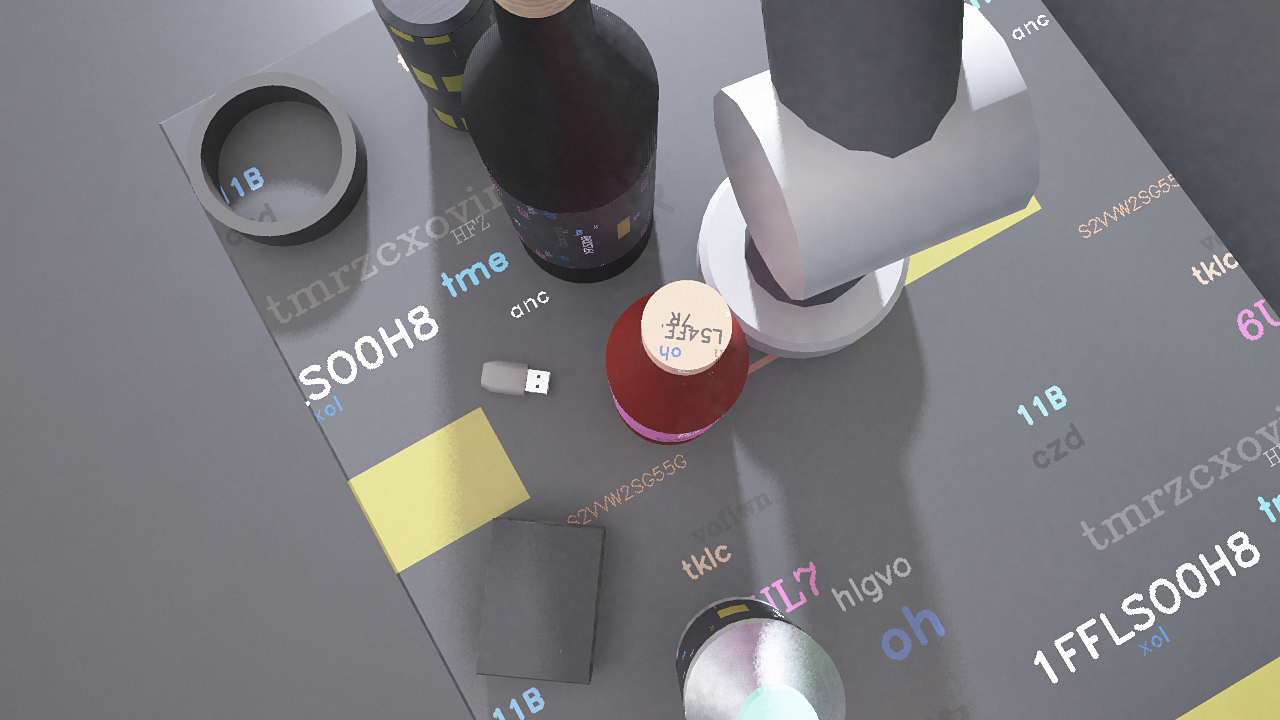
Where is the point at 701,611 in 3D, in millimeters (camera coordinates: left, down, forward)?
(-32, 132, 564)

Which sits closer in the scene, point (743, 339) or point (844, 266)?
point (844, 266)

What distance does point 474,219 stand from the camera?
0.595 m

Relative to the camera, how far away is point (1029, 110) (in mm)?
366

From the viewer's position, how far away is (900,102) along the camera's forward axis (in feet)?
1.133

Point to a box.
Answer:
(541, 600)

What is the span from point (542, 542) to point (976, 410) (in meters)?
0.244

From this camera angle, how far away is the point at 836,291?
52.0 centimetres

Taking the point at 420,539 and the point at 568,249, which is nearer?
the point at 568,249

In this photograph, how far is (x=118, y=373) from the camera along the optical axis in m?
1.358

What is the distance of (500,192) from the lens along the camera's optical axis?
0.460m

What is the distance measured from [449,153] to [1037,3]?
34.4cm

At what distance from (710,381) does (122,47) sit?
1.295m

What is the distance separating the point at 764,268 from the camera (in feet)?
1.704

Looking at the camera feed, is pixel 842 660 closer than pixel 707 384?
No

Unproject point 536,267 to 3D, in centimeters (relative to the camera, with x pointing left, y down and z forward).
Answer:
(5.7, -5.1, 59.2)

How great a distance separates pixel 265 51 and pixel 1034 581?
3.978 ft

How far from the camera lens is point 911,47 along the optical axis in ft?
1.082
